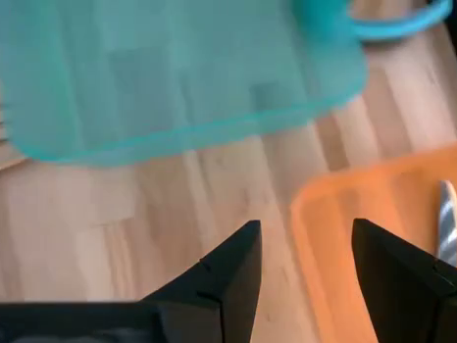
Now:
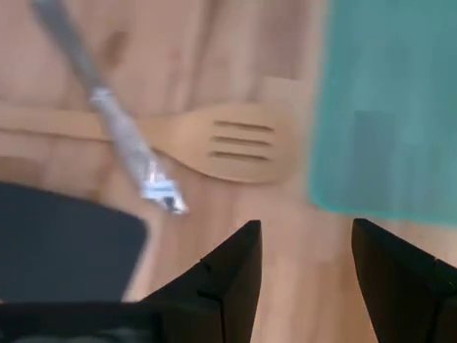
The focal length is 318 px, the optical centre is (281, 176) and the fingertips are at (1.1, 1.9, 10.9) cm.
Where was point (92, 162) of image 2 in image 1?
out of view
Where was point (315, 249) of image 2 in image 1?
[111, 210]
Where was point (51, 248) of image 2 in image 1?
out of view
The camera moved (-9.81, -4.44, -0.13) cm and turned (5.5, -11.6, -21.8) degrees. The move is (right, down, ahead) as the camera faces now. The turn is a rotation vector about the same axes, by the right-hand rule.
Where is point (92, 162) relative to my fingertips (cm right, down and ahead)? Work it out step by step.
Match in image 1: out of view, so can't triangulate
Depth ≈ 23.6 cm
Right of the camera ≈ -14.2 cm
Down from the camera ≈ -1.1 cm
Offset = (right, down, depth) − fingertips = (-14.2, -1.1, 23.6) − (1.1, 1.9, 10.9) = (-15.3, -3.0, 12.7) cm
Between the fingers? no
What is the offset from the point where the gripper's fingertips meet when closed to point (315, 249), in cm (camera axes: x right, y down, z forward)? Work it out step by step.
Match in image 1: (111, 210)
Lens distortion: small
Corrected for the turn = (111, 210) rotated by (-5.5, 11.6, 21.8) degrees = (179, 187)
Shift in x = 179 − 315 = -136 px
Pixels from centre = 179 − 281 = -102 px
Depth = (focal length × move right − pixels from centre × move ahead) ÷ shift = (318 × (-9.81) − (-102) × (-0.13)) ÷ (-136) = (-3119.58 − 13.26) ÷ (-136) = -3132.84 ÷ (-136) = 23.0 cm
Right of the camera = (x − centre x) × depth ÷ focal length = (315 − 281) × 23.0 ÷ 318 = 2.5 cm
Down from the camera = (y − centre y) × depth ÷ focal length = (249 − 176) × 23.0 ÷ 318 = 5.3 cm
Offset = (right, down, depth) − fingertips = (2.5, 5.3, 23.0) − (1.1, 1.9, 10.9) = (1.4, 3.4, 12.1) cm
Between the fingers? no
